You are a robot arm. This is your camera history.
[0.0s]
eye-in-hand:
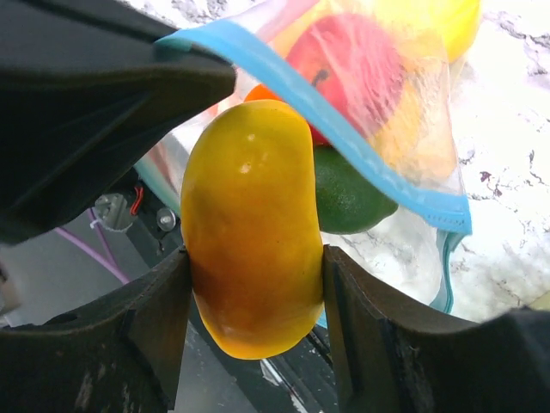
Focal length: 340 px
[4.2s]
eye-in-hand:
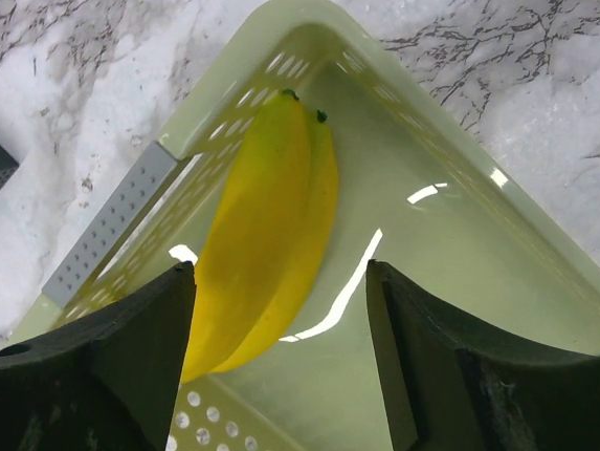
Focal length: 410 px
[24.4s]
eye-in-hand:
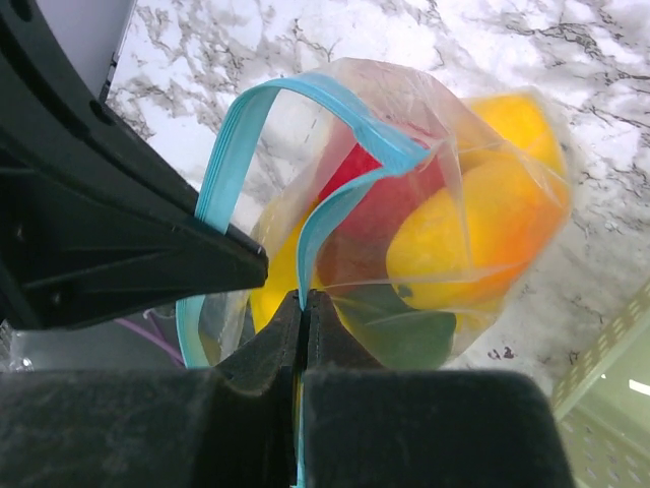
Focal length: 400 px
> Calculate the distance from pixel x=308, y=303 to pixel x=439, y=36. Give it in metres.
0.289 m
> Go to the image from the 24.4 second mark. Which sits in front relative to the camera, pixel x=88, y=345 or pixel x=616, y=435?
Pixel x=616, y=435
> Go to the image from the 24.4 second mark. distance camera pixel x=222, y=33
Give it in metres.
0.436 m
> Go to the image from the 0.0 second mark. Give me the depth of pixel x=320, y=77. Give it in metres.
0.191 m
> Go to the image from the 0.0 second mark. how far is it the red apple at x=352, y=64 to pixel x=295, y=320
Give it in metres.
0.142 m
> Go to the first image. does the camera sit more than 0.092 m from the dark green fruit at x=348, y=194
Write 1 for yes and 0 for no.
1
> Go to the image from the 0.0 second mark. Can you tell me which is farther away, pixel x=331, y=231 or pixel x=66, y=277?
Pixel x=66, y=277
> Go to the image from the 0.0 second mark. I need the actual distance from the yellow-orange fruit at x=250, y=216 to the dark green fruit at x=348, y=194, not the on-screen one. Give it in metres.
0.117 m
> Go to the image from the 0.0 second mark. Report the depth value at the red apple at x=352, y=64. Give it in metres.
0.190 m
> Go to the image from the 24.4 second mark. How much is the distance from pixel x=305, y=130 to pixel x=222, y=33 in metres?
0.158 m
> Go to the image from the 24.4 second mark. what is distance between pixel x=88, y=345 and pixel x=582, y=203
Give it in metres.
0.701 m
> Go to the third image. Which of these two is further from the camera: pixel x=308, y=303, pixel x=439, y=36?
Pixel x=439, y=36
